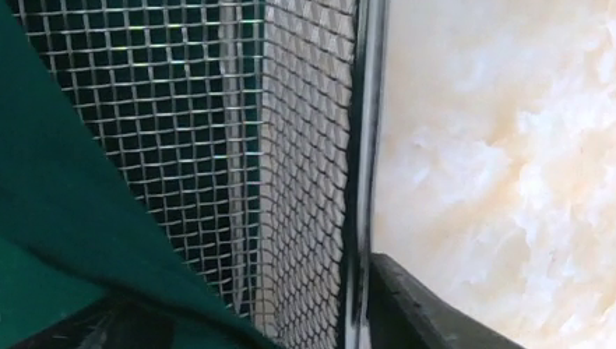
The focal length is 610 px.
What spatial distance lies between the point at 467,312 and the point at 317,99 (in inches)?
5.74

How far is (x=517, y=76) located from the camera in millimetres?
214

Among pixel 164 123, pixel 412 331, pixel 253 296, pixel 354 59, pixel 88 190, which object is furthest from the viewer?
pixel 253 296

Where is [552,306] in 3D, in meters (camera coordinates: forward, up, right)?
(0.269, -0.058, 0.108)

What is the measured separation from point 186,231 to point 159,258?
48 millimetres

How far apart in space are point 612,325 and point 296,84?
21.9cm

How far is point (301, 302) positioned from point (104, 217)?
60 millimetres

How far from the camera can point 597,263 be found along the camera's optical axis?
267 mm

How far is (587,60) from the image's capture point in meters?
0.221

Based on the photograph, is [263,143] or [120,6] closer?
[120,6]

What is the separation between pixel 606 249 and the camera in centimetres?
26.6

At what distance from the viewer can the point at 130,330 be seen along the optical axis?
96 mm

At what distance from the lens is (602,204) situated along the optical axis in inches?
9.99

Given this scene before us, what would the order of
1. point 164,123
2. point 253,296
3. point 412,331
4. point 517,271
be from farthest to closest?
point 517,271
point 253,296
point 164,123
point 412,331

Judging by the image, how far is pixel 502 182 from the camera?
0.232 meters

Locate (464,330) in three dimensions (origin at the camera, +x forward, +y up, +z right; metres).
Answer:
(0.093, -0.024, 0.024)

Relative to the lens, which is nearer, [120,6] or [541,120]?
[120,6]

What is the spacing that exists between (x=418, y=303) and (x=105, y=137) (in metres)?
0.110

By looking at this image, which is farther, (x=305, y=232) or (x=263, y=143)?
(x=263, y=143)

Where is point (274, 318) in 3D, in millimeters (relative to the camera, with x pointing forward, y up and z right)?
(201, -48, -11)

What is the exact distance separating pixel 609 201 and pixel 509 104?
75mm

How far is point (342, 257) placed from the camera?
0.139 meters

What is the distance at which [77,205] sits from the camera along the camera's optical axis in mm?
147
